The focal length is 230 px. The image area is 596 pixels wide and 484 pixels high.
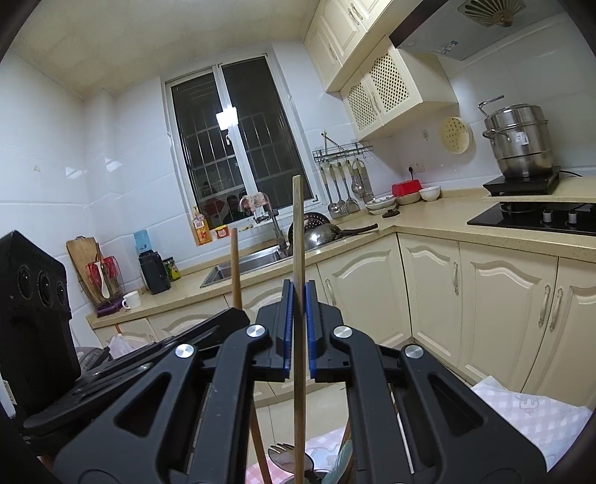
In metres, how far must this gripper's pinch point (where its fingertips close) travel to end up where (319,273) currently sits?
0.89

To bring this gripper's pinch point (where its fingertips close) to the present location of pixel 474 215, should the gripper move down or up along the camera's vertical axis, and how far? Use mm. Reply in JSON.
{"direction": "up", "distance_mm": 91}

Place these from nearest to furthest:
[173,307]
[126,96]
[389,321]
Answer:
[173,307], [389,321], [126,96]

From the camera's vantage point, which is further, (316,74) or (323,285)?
(316,74)

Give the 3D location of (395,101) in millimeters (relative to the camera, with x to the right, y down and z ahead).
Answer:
(513, -692, 1034)

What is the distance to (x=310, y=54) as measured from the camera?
1.43 m

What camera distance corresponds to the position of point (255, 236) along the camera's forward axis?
1.50 metres

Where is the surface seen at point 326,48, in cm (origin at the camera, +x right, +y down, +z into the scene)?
(17.9, -122.1, 119.3)

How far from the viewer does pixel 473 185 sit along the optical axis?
1.03m

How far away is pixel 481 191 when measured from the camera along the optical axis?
979 millimetres

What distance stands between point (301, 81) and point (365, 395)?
184.4 cm

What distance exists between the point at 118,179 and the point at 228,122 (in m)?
0.91

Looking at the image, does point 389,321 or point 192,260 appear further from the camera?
point 192,260

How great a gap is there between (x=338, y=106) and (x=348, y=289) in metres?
1.31

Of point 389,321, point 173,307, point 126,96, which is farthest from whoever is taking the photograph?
point 126,96

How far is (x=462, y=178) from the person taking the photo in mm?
1105

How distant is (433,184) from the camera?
1378mm

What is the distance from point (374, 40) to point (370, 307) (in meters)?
1.41

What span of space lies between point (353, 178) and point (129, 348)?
5.657ft

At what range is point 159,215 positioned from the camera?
1.33 metres

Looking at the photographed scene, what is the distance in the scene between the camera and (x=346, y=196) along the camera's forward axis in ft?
5.23

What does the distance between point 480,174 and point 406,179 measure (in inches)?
27.63

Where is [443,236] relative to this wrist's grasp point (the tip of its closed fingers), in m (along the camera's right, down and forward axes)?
(0.527, -0.010, 0.604)

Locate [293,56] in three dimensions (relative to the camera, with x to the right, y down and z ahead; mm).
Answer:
(-55, -1368, 1448)

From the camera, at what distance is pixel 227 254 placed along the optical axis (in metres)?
1.48

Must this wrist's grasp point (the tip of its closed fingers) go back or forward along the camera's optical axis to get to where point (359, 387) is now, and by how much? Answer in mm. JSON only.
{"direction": "back", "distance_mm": 78}

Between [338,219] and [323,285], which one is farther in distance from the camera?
[338,219]
